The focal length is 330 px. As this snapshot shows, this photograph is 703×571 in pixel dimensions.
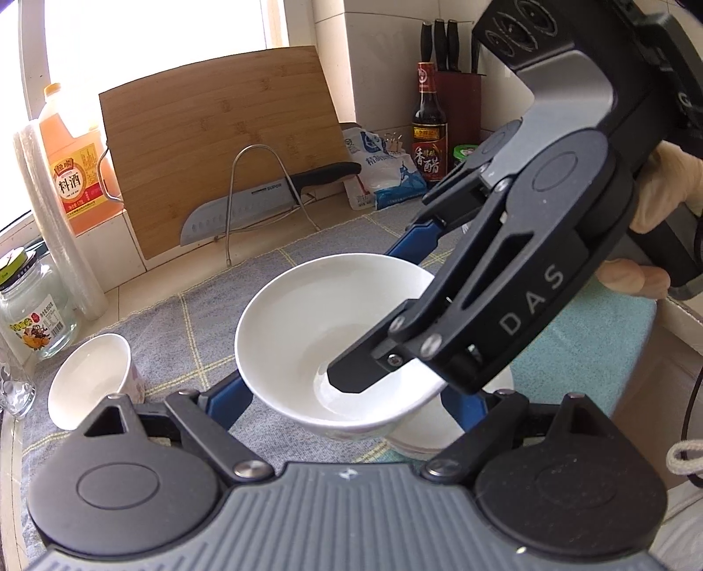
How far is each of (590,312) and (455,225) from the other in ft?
0.84

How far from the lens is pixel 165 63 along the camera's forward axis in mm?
425

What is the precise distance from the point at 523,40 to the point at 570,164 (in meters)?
0.06

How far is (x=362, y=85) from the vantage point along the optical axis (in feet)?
1.70

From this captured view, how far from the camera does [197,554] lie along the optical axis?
0.03 meters

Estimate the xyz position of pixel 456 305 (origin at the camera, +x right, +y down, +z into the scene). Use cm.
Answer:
(2.8, 0.3, 8.0)

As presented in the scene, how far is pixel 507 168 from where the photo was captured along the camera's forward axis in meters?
0.11

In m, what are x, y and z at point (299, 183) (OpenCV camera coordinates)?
(-0.071, -0.163, 0.457)

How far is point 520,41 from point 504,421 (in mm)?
134

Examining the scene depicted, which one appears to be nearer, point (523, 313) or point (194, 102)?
point (523, 313)

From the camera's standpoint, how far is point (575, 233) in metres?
0.06

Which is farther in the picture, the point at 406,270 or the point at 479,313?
the point at 406,270

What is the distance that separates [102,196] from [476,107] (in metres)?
0.68

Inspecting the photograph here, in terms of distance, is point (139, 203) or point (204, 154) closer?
point (139, 203)

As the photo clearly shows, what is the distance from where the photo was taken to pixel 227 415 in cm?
11.5

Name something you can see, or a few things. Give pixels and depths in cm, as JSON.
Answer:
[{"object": "grey mat", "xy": [198, 334], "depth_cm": 33.1}, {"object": "white bowl", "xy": [308, 325], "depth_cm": 18.8}, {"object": "knife", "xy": [264, 198], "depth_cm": 43.8}, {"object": "bamboo cutting board", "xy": [220, 145], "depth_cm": 39.4}]

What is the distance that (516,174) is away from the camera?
0.323ft

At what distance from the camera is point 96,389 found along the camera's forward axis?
0.25 meters
